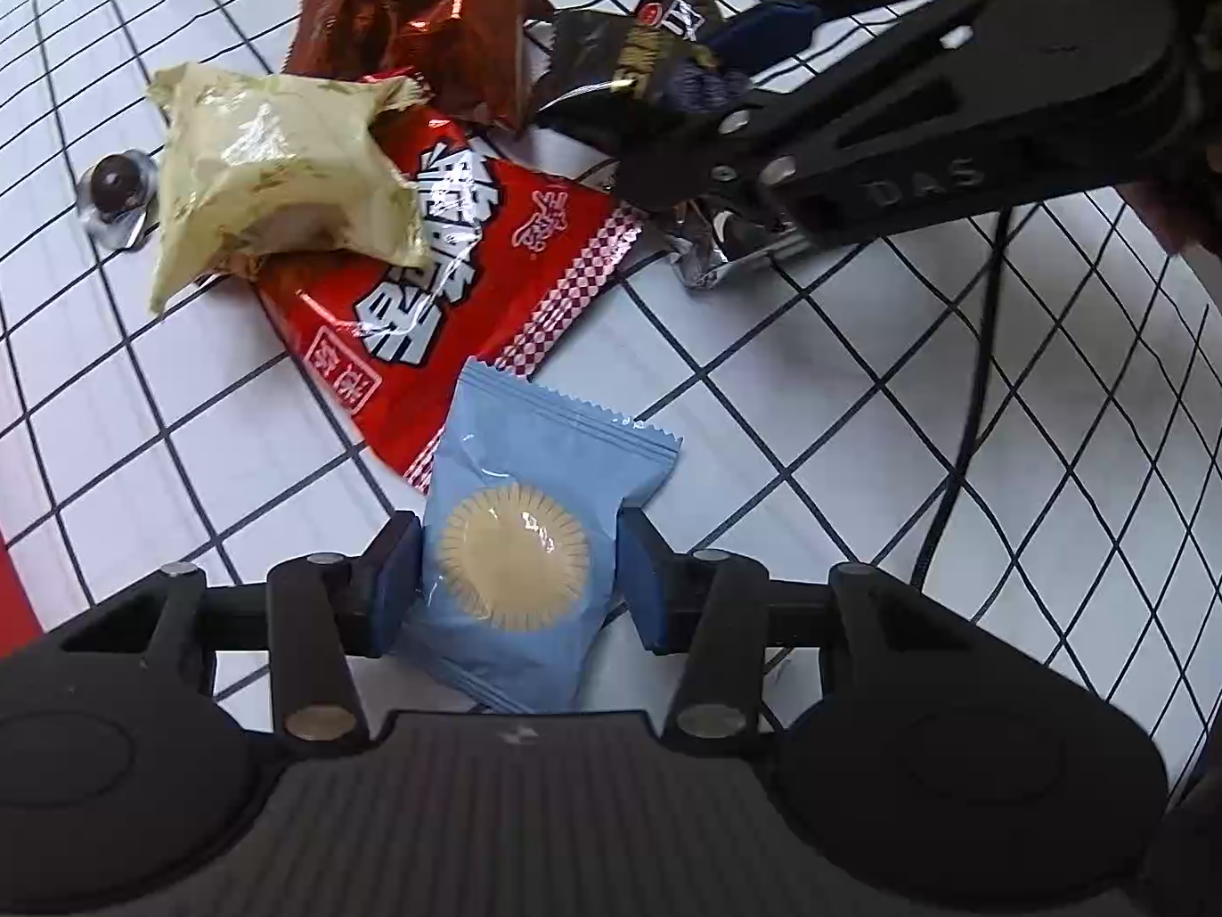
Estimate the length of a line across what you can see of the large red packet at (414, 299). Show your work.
Physical size ≈ 7.9 cm
Opposite edges: (337, 395), (523, 167)
Apparent size = √((523 − 337)² + (395 − 167)²) = 294 px
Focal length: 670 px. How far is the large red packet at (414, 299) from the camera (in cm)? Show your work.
Distance from the camera = focal length × physical size / apparent size = 670 × 7.9 / 294 = 18.0 cm
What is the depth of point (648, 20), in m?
0.202
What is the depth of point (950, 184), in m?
0.086
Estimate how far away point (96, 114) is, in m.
0.235
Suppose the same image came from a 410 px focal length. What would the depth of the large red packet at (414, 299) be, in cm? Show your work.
Distance from the camera = focal length × physical size / apparent size = 410 × 7.9 / 294 = 11.0 cm
